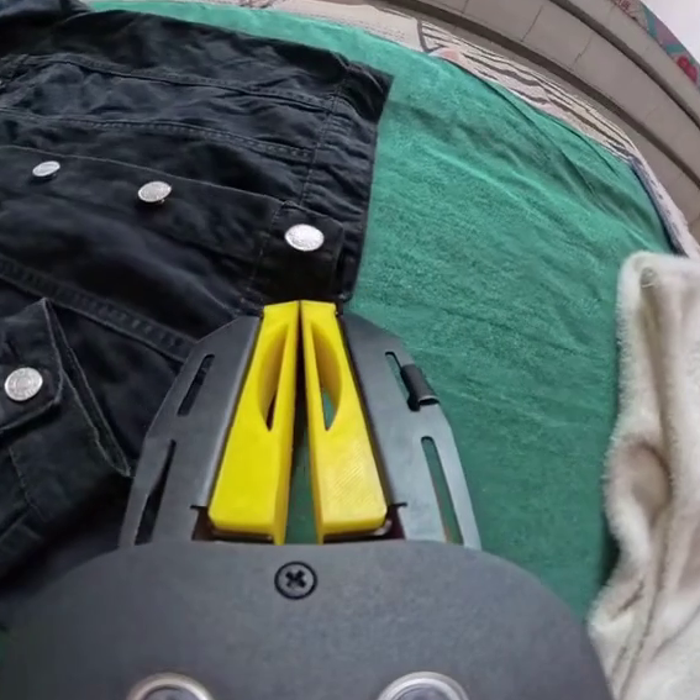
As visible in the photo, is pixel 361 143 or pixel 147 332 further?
pixel 361 143

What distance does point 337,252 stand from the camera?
318 millimetres

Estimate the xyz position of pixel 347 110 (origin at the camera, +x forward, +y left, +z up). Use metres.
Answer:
(0.394, -0.006, 0.316)

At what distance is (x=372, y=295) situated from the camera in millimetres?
338

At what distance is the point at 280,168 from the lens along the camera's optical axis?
334 mm

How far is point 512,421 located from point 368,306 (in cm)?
19.1

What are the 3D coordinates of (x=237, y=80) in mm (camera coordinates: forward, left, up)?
(368, 144, 368)

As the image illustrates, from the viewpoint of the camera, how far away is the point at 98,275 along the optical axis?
26.0cm

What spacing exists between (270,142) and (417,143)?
0.207 metres

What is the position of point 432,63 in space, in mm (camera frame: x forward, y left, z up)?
(513, -178, 532)

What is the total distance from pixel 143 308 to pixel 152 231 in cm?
7.9

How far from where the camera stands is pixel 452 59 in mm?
566

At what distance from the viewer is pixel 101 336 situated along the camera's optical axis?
25.3cm

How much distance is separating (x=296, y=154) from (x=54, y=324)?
1.013 ft

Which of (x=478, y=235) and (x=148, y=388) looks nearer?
(x=148, y=388)

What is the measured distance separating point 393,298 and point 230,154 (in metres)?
0.235

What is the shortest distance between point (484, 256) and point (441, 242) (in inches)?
2.39

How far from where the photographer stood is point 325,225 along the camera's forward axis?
0.318m

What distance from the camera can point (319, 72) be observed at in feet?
1.338

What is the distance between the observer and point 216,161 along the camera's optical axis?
31.9cm
